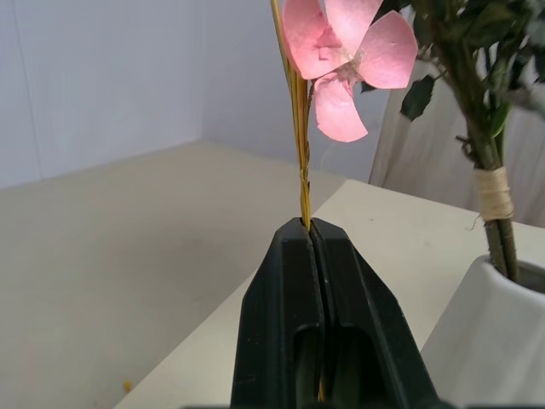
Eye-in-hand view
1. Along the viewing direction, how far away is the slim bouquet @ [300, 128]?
Close to 99mm.
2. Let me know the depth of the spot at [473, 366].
About 141mm from the camera.
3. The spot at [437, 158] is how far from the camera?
Looks like 983mm.
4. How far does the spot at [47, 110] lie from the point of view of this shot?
It's 481mm away.
